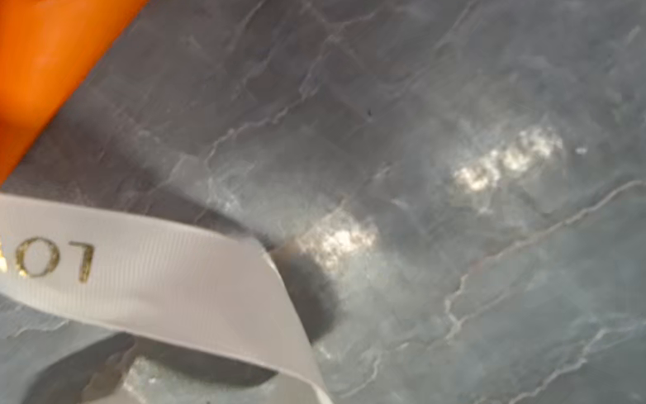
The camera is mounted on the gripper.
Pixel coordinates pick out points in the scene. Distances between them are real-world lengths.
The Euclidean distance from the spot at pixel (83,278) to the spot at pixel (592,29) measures 5 inches.
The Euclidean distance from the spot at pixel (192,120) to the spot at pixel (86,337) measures 3 inches.
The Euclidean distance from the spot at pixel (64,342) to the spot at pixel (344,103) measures 4 inches.
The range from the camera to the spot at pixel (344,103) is 5 inches.
